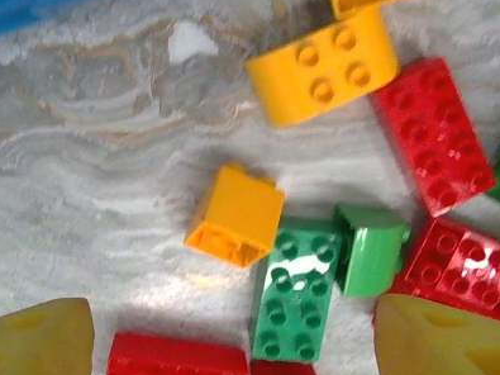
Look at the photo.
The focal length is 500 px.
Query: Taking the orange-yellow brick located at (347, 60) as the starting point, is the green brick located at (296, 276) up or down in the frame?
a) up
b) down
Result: b) down
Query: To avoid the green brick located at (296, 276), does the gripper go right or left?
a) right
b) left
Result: b) left
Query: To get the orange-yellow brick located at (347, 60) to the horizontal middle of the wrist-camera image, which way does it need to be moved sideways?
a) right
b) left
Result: b) left
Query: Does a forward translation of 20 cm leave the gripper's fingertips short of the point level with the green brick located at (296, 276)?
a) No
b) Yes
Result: a) No
